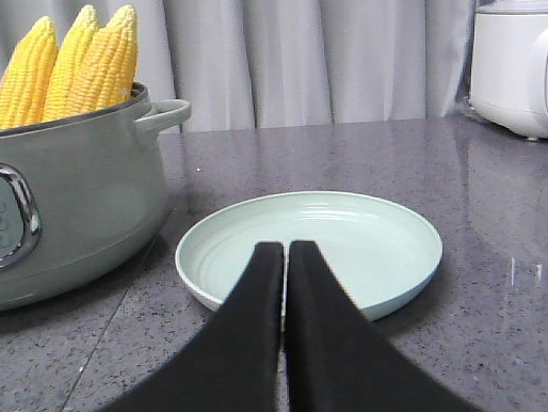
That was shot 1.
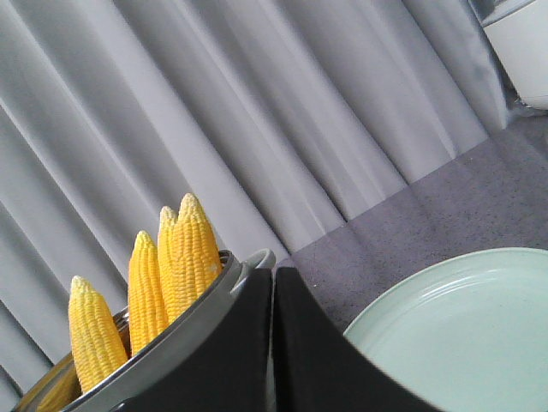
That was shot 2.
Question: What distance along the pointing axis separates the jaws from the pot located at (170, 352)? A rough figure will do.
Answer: 5 in

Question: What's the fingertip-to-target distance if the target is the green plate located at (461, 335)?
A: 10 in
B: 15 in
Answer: A

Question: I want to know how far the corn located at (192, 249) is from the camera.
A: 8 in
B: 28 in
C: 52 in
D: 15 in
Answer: D

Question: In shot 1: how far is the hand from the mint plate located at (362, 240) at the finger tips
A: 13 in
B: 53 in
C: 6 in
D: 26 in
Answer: A

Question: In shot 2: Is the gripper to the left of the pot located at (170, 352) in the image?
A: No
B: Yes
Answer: A

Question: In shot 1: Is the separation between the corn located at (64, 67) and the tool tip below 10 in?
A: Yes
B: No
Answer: B

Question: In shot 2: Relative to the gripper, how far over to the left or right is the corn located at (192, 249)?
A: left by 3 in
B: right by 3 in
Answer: A

